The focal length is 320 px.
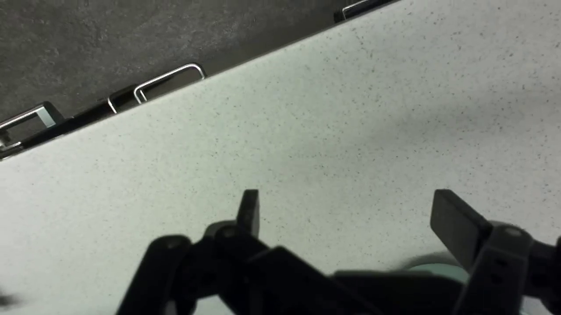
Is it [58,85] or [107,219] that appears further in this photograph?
[58,85]

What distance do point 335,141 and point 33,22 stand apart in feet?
4.511

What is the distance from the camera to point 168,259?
0.326ft

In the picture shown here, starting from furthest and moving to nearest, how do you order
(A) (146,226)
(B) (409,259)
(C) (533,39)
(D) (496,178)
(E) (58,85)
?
(E) (58,85), (A) (146,226), (B) (409,259), (D) (496,178), (C) (533,39)

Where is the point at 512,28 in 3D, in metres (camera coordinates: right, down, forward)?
(0.175, -0.099, 0.244)

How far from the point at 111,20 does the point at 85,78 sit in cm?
26.3

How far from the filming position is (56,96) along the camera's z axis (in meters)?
1.293

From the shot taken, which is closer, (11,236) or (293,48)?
(293,48)

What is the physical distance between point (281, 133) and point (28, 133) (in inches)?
26.73

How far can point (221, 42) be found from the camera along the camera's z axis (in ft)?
3.667

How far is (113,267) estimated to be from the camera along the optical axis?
0.430m

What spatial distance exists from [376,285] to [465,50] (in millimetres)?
237

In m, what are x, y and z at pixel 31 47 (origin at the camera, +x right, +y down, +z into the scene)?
(-0.944, -0.420, 1.216)

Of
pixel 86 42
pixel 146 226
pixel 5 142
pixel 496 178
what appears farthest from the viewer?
pixel 86 42

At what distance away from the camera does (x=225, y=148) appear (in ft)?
1.067

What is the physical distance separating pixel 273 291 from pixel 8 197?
17.89 inches

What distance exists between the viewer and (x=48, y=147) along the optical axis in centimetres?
35.3

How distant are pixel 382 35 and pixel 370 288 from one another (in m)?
0.224

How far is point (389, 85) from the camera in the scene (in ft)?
0.903

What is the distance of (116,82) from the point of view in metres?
1.236

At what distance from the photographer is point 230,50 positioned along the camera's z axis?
3.700 ft

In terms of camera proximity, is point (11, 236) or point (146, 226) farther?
point (11, 236)

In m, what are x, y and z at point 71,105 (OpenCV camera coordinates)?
(-0.853, -0.217, 1.303)
